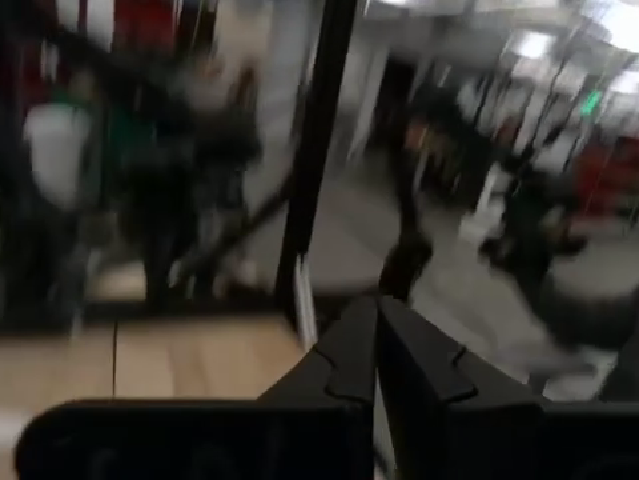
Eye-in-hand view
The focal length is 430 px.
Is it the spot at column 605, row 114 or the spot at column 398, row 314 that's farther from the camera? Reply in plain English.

I'd go with the spot at column 605, row 114.

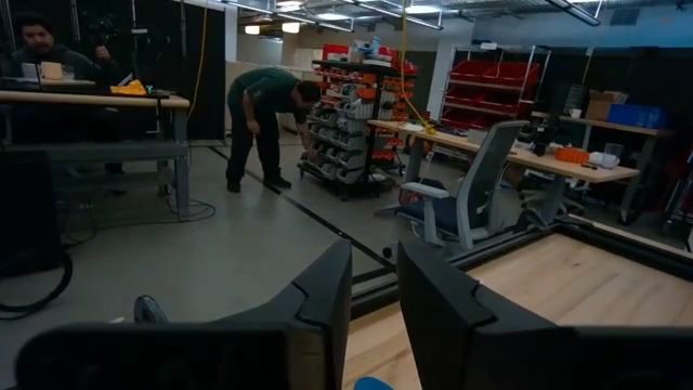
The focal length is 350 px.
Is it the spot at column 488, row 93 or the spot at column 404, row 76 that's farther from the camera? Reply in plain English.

I'd go with the spot at column 488, row 93.

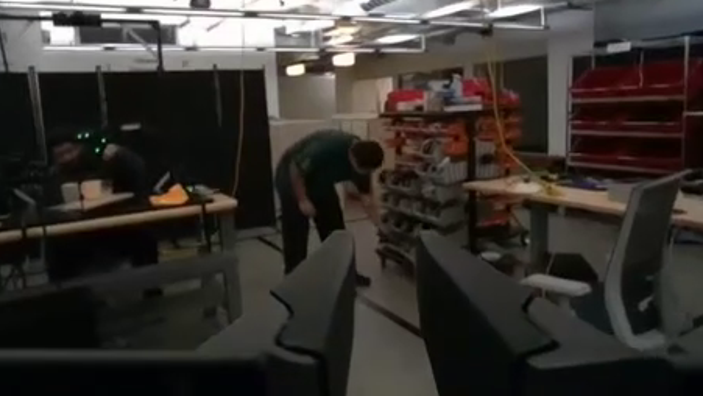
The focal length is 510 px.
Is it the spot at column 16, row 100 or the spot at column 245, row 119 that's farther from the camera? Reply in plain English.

I'd go with the spot at column 245, row 119.

